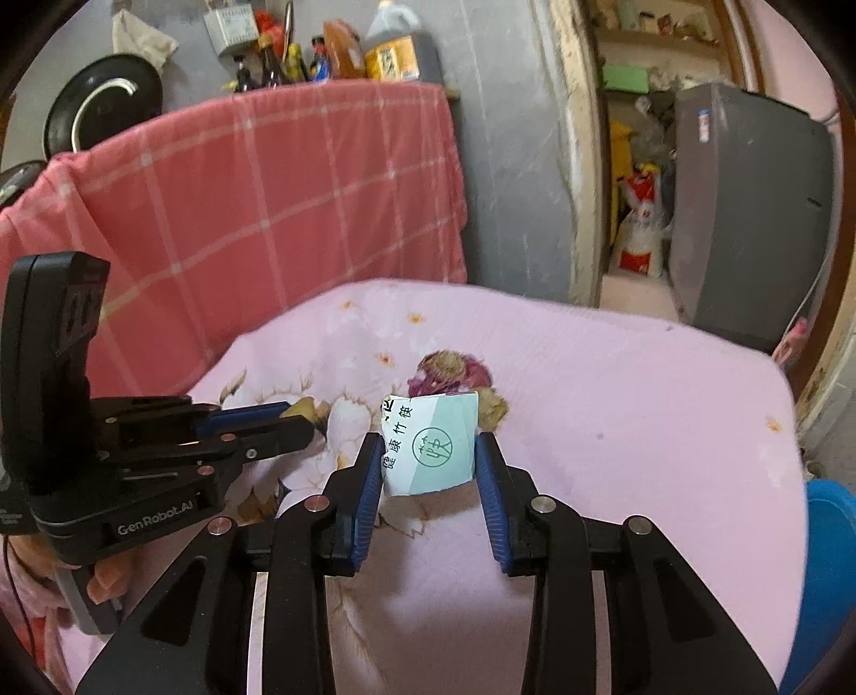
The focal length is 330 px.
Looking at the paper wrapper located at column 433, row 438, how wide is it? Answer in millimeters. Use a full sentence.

The span of the paper wrapper located at column 433, row 438 from edge to edge is 33 millimeters.

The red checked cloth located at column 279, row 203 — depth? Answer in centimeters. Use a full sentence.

The depth of the red checked cloth located at column 279, row 203 is 29.0 centimeters.

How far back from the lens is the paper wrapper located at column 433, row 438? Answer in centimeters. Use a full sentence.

Along the camera's viewing axis, the paper wrapper located at column 433, row 438 is 11.5 centimeters out.

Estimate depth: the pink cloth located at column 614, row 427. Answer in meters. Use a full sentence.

The pink cloth located at column 614, row 427 appears at a camera distance of 0.142 meters.

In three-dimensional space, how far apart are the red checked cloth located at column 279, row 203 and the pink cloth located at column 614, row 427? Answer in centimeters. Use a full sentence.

The distance from the red checked cloth located at column 279, row 203 to the pink cloth located at column 614, row 427 is 34.7 centimeters.

